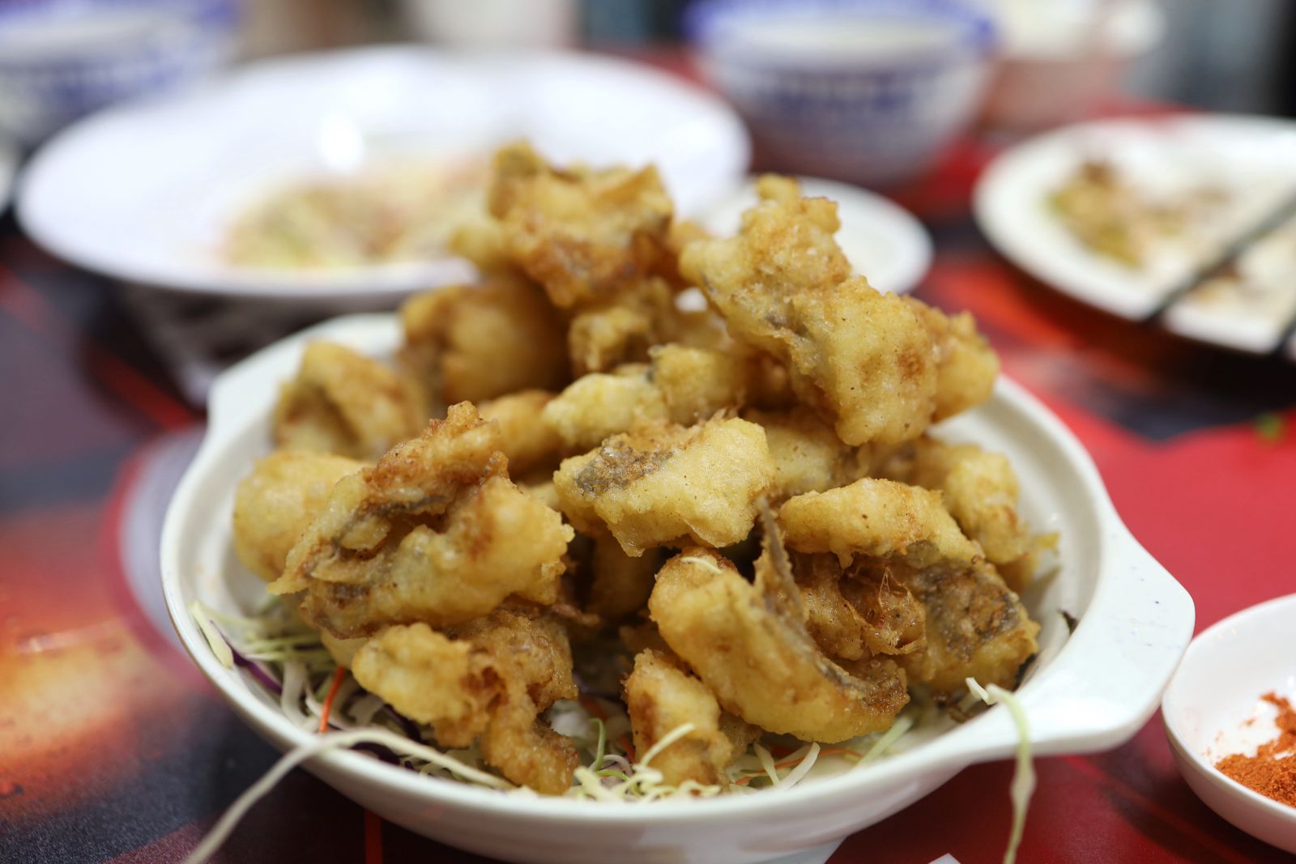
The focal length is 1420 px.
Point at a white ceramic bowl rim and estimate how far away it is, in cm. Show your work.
Position in the image: (993, 734)
Endpoints: (168, 579), (1164, 680)
Span in pixels = sqrt((1164 - 168)^2 + (680 - 579)^2) = 1001 px
Real span: about 20.5 cm
Distance = focal length * real span / span in pixels = 1420 * 20.5 / 1001 = 29.1 cm
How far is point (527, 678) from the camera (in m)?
0.31
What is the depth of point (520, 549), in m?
0.30
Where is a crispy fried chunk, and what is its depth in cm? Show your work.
Position in the image: (765, 649)
Endpoints: (658, 574), (881, 729)
Span in pixels = sqrt((881 - 658)^2 + (729 - 574)^2) = 272 px
Real span: about 5.7 cm
Distance = focal length * real span / span in pixels = 1420 * 5.7 / 272 = 29.8 cm
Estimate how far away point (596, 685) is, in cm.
34.9
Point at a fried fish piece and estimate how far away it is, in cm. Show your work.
Position in the image: (425, 538)
Endpoints: (270, 589), (539, 501)
Span in pixels = sqrt((539 - 270)^2 + (589 - 501)^2) = 283 px
Real span: about 6.2 cm
Distance = focal length * real span / span in pixels = 1420 * 6.2 / 283 = 31.1 cm
